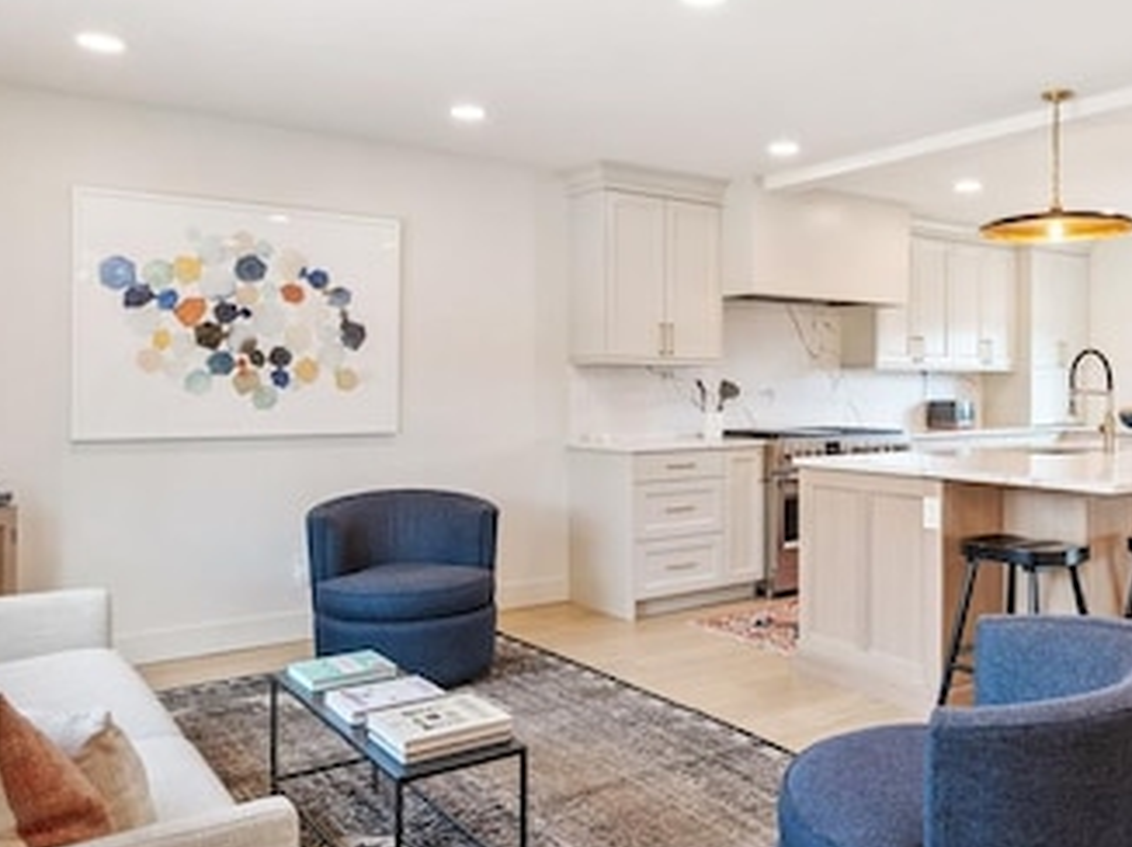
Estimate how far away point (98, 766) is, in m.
1.552
